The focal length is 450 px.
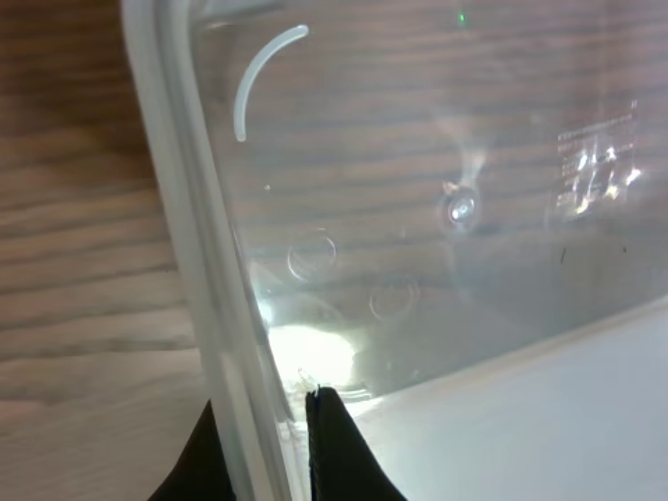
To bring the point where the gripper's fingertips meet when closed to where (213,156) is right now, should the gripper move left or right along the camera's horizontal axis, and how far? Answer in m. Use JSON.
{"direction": "left", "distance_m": 0.030}

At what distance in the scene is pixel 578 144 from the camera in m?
0.190

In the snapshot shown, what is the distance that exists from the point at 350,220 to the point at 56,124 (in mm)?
102

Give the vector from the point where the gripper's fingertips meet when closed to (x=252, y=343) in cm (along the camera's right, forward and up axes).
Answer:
(-2.0, 6.6, 0.1)

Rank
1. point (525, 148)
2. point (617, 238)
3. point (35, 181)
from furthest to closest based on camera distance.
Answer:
point (617, 238)
point (525, 148)
point (35, 181)

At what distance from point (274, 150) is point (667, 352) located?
211 mm

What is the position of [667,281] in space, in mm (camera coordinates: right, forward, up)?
(154, 222, -15)

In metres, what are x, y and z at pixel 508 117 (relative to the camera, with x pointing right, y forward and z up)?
(0.066, 0.178, 0.051)

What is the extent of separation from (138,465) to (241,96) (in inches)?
5.79

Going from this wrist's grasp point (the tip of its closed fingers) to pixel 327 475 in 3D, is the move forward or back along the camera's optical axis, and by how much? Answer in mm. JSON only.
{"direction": "back", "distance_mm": 34}

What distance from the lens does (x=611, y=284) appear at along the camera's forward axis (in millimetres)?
210

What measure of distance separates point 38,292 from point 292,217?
9.0cm

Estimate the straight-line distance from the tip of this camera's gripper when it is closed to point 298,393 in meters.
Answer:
0.079

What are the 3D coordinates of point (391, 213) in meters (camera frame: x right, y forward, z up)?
(0.021, 0.173, 0.014)

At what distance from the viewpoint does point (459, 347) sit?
189 mm

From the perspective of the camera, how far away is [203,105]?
0.137 metres

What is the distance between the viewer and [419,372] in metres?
0.185

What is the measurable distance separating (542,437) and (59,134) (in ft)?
0.754

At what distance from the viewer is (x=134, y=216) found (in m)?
0.146

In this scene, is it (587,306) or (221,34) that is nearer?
(221,34)

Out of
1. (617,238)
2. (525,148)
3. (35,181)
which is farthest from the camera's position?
(617,238)

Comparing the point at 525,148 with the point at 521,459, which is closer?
the point at 525,148

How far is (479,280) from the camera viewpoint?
0.185 metres

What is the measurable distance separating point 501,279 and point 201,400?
5.10 inches

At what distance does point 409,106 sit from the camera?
6.47 inches

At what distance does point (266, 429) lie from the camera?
0.561 feet

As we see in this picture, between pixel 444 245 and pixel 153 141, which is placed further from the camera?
pixel 444 245
